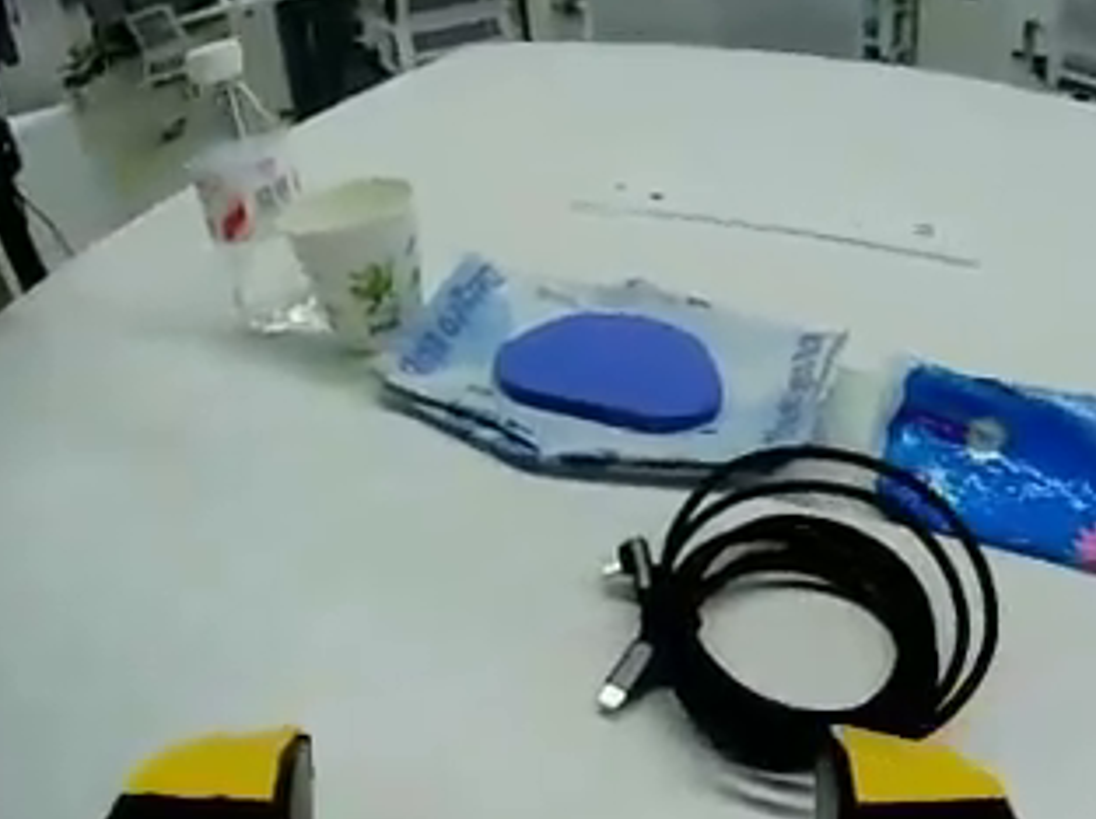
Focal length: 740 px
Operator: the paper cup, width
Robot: Just about 2.4 inches.
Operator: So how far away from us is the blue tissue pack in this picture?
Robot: Depth: 10.3 inches.
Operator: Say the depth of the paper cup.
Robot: The paper cup sits about 13.9 inches away.
